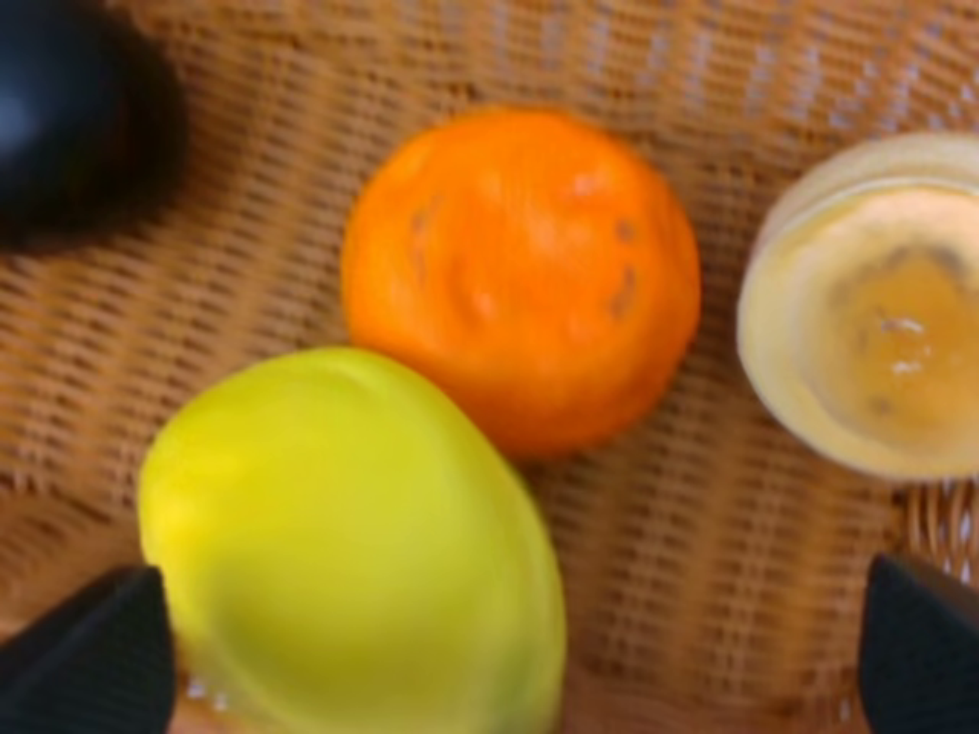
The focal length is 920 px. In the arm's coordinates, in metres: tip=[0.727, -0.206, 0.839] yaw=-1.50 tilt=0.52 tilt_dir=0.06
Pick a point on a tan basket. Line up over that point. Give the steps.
Tan basket: at (673, 568)
Going straight down, the gripper lands at: (501, 552)
Offset right in the picture ≈ 0.042 m
Offset up in the picture ≈ -0.003 m
Picture right, in the arm's axes = (cos(yaw), sin(yaw)) = (cos(-1.50), sin(-1.50)) = (0.071, -0.997)
Picture up, in the arm's axes = (-sin(yaw), cos(yaw)) = (0.997, 0.071)
Move = offset right · picture right + offset up · picture up = 0.042 · (0.071, -0.997) + (-0.003) · (0.997, 0.071) = (0.000, -0.042) m
Target = tip + move = (0.727, -0.206) + (0.000, -0.042) = (0.727, -0.248) m
Length of the move = √(0.000² + (-0.042)²) = 0.042 m
Lined up before moving (within 0.02 m)? 0.042 ≥ 0.02, so no
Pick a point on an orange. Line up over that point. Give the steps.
Orange: at (523, 276)
Going straight down, the gripper lands at: (501, 552)
Offset right in the picture ≈ 0.003 m
Offset up in the picture ≈ 0.057 m
Picture right, in the arm's axes = (cos(yaw), sin(yaw)) = (cos(-1.50), sin(-1.50)) = (0.071, -0.997)
Picture up, in the arm's axes = (-sin(yaw), cos(yaw)) = (0.997, 0.071)
Move = offset right · picture right + offset up · picture up = 0.003 · (0.071, -0.997) + 0.057 · (0.997, 0.071) = (0.057, 0.001) m
Target = tip + move = (0.727, -0.206) + (0.057, 0.001) = (0.784, -0.205) m
Length of the move = √(0.057² + 0.001²) = 0.057 m
Lined up before moving (within 0.02 m)? 0.057 ≥ 0.02, so no
